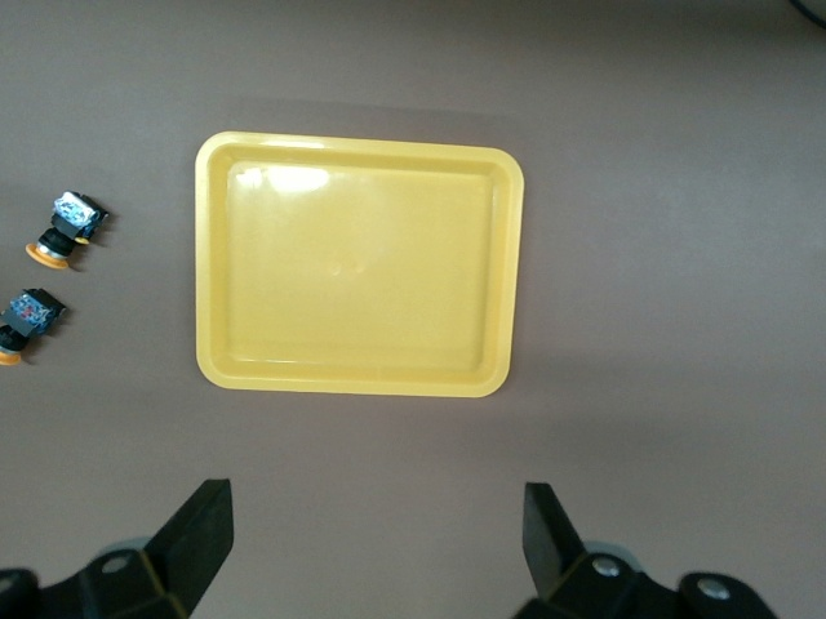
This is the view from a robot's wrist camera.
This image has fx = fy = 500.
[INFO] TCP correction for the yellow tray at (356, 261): 5.0 cm to the left, 7.0 cm up
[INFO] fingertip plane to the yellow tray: 39.2 cm
